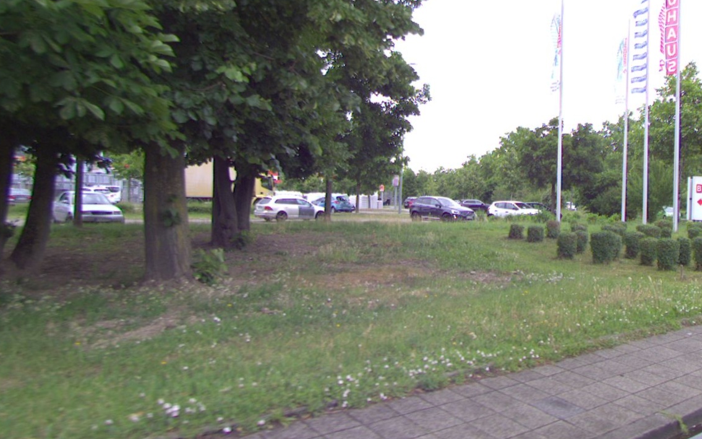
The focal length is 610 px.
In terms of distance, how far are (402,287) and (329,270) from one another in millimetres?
2624

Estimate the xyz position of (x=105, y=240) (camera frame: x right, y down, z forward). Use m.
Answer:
(-6.31, 0.52, 16.97)

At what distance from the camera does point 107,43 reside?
695cm

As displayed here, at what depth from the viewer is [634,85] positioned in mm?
30249

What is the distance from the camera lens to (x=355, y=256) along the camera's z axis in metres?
13.8

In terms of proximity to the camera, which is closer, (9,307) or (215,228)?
(9,307)

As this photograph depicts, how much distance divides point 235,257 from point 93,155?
3624mm

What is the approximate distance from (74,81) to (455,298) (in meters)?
5.21

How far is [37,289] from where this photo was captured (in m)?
9.29

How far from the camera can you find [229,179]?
15.9 metres

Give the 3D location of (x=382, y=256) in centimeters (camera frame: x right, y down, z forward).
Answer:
(77, 83, 1458)

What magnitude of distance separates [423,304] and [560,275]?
4.73 meters

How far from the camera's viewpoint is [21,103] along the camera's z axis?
6.29 m

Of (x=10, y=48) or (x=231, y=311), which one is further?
(x=231, y=311)

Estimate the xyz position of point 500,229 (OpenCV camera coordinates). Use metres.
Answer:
(5.69, 0.37, 22.83)

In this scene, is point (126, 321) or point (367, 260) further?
point (367, 260)

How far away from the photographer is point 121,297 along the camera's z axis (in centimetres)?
867

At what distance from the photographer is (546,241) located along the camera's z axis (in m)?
18.0

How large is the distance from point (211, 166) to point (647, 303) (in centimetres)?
1159

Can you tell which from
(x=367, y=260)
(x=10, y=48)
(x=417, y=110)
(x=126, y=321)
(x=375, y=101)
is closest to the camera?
(x=10, y=48)

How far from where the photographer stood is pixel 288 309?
7.55m

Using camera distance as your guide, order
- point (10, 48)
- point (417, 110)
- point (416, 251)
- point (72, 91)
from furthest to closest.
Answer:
point (417, 110), point (416, 251), point (72, 91), point (10, 48)

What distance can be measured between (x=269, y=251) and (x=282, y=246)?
1.35 m
